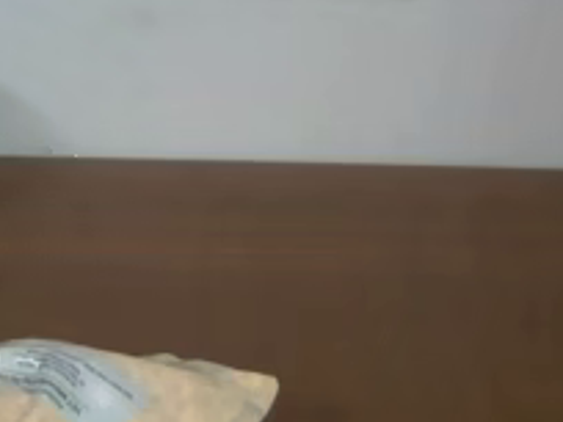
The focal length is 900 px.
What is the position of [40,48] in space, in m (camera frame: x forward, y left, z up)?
(0.597, 0.164, 0.110)

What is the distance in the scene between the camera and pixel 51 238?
52.1 centimetres

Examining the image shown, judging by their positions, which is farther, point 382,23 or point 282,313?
point 382,23

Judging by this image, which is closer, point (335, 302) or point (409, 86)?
point (335, 302)

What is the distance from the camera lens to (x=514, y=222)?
564mm

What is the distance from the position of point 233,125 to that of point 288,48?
65mm

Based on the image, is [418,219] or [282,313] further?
[418,219]

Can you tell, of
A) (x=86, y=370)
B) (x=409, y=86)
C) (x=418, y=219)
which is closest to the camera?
(x=86, y=370)

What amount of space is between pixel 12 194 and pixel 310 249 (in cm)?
20.0

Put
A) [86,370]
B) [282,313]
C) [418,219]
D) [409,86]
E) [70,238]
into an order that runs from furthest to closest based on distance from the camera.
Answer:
[409,86] > [418,219] > [70,238] > [282,313] > [86,370]

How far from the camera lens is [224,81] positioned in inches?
23.99

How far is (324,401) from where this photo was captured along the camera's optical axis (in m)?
0.394

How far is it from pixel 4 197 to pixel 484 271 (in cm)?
29.8

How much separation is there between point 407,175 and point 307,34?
11.5 centimetres

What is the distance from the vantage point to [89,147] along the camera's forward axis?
63.0 cm

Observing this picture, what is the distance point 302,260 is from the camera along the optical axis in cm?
50.9

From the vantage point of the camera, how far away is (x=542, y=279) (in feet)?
1.646

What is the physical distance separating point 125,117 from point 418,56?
19.9cm

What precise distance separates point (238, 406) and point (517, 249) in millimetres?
244

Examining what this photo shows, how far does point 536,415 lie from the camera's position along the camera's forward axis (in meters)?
0.394

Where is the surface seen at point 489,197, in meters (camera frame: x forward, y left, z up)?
(0.596, -0.130, 0.008)

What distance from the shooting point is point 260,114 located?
621 millimetres

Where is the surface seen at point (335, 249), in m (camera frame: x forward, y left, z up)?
(0.521, -0.029, -0.023)
